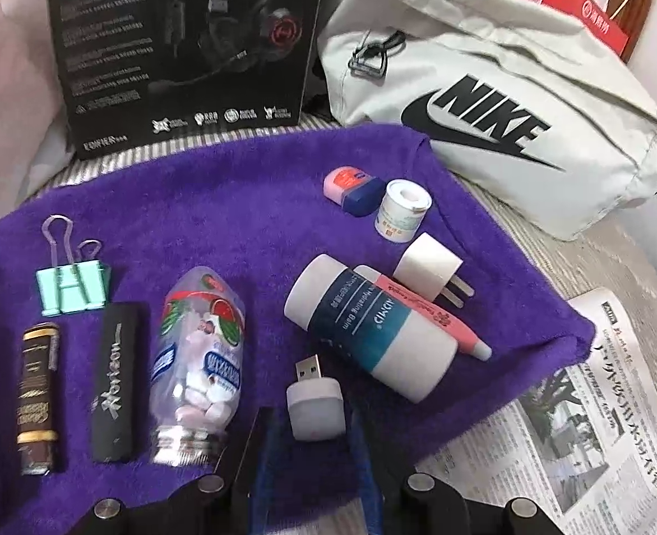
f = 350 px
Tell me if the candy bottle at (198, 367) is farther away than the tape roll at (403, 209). no
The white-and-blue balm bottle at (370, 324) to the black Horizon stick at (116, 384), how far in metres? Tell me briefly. About 0.115 metres apart.
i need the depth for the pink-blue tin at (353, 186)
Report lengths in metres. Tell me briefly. About 0.225 metres.
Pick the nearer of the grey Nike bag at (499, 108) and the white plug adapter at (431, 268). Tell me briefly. The white plug adapter, I think.
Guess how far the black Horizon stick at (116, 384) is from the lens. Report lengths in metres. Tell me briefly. Close to 0.124 metres.
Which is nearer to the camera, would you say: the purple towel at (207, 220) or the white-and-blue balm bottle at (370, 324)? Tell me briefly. It looks like the white-and-blue balm bottle is nearer.
